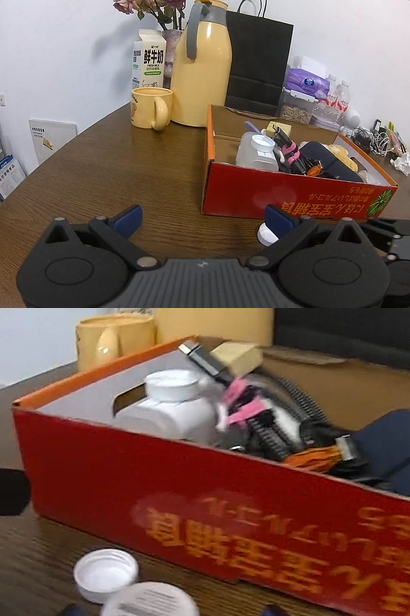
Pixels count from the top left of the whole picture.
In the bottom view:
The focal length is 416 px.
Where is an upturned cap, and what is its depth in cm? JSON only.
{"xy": [106, 573], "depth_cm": 19.2}
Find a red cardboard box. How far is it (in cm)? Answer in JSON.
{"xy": [285, 514], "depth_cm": 15.5}
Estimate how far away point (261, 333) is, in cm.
42.7
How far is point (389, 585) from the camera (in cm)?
14.8
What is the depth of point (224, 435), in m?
0.208
